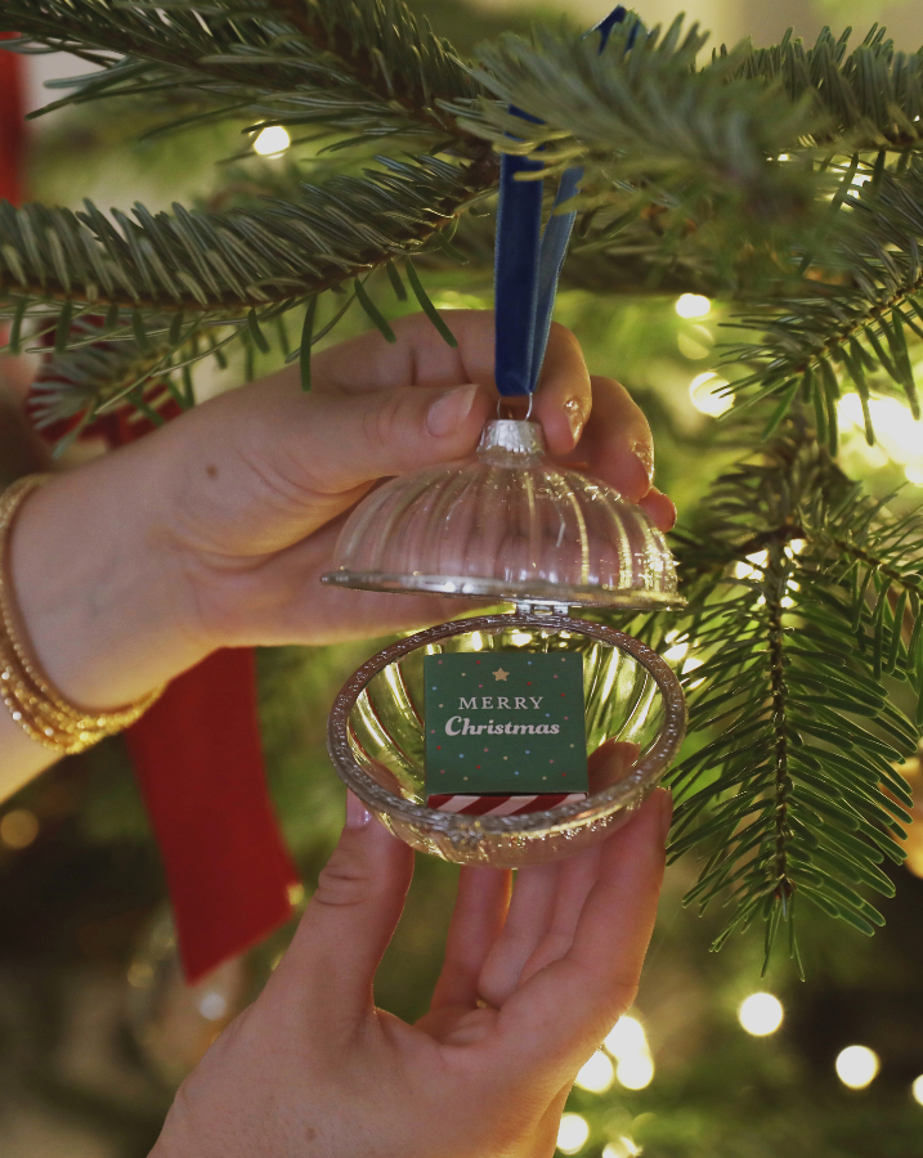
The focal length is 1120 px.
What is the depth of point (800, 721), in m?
0.271
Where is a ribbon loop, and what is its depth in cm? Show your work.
Pixel: (529, 260)
Endpoints: (506, 395), (614, 9)
Size in pixels = √((614 - 506)² + (395 - 9)²) = 401 px
Real size ≈ 9.2 cm
Depth = focal length × real size / size in pixels = 1120 × 9.2 / 401 = 25.7 cm
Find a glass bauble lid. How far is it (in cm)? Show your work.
Pixel: (506, 532)
Endpoints: (346, 521), (666, 544)
Size in pixels = √((666 - 346)² + (544 - 521)²) = 321 px
Real size ≈ 7.6 cm
Depth = focal length × real size / size in pixels = 1120 × 7.6 / 321 = 26.5 cm
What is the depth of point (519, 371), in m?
0.272
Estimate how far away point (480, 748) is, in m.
0.339
